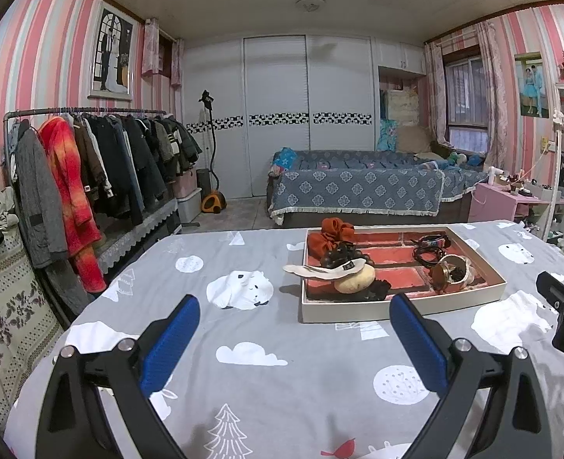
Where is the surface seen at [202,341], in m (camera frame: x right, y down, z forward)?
(-0.103, 0.144, 0.273)

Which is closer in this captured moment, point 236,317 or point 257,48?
point 236,317

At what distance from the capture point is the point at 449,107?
262.6 centimetres

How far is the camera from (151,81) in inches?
89.76

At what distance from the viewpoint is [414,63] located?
2.746 meters

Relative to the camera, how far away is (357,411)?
6.77 inches

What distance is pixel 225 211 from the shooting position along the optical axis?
3233mm

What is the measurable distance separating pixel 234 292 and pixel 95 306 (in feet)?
0.845

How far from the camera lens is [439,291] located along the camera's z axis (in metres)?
0.313

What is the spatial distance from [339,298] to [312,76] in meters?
3.562

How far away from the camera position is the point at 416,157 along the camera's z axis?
2971 millimetres

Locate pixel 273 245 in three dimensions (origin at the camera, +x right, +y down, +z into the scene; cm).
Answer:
(-1.8, 3.5, 51.6)

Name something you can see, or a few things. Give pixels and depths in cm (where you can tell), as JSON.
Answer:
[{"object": "bed", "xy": [354, 192], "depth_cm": 159.8}, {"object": "shallow cream tray", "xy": [351, 312], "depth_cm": 28.6}, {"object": "orange scrunchie", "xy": [336, 232], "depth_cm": 46.8}, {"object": "clothes rack", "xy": [79, 165]}]

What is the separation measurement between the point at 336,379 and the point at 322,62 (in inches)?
149.55

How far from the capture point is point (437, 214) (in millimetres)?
1638

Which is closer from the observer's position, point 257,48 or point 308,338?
point 308,338

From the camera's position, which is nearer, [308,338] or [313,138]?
[308,338]

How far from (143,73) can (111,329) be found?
2.906 m
